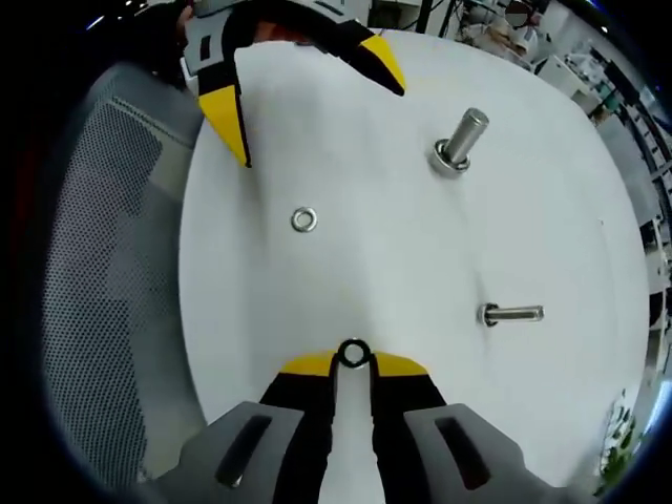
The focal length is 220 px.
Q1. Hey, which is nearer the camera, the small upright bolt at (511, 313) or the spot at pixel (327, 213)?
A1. the small upright bolt at (511, 313)

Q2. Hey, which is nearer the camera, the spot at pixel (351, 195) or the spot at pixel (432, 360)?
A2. the spot at pixel (432, 360)

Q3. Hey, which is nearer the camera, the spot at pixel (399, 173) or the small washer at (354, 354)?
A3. the small washer at (354, 354)

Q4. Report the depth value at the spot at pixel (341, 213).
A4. about 6 inches

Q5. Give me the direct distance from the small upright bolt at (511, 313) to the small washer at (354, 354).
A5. about 4 inches

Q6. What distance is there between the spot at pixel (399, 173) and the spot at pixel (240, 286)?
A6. about 6 inches

